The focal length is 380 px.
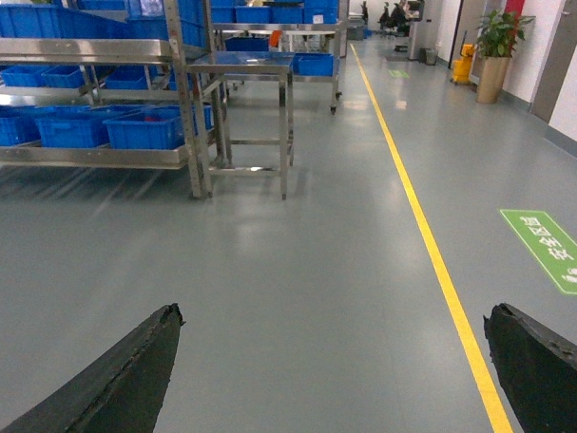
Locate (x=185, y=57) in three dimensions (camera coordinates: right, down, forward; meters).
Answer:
(-0.553, -0.860, 2.100)

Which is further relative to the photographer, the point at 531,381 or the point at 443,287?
the point at 443,287

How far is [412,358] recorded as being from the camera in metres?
1.299

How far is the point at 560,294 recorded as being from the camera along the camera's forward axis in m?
1.582

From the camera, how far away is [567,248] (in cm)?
189.5

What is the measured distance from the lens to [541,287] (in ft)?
5.341

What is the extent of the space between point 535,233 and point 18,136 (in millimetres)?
2933

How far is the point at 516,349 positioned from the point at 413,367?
1326mm

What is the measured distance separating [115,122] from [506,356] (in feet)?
7.535

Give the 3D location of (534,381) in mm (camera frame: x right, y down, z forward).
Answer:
(54, 36, 81)

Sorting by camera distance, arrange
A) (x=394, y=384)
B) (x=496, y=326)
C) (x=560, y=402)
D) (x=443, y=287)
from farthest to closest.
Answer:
(x=443, y=287) → (x=394, y=384) → (x=496, y=326) → (x=560, y=402)

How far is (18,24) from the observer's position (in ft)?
6.236

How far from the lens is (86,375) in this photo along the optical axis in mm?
72

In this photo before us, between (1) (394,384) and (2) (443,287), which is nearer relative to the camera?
(1) (394,384)

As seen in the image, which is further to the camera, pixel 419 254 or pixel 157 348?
pixel 419 254

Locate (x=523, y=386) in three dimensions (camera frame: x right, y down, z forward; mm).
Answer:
(54, 39, 85)

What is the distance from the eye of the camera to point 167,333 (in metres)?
0.090

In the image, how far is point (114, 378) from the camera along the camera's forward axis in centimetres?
7.1

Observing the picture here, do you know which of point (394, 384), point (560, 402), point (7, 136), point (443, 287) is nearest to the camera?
point (560, 402)

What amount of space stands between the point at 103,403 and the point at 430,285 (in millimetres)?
1732

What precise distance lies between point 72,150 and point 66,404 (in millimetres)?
2411

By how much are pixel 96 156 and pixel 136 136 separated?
0.261 m

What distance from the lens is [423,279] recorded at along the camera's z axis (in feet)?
5.519
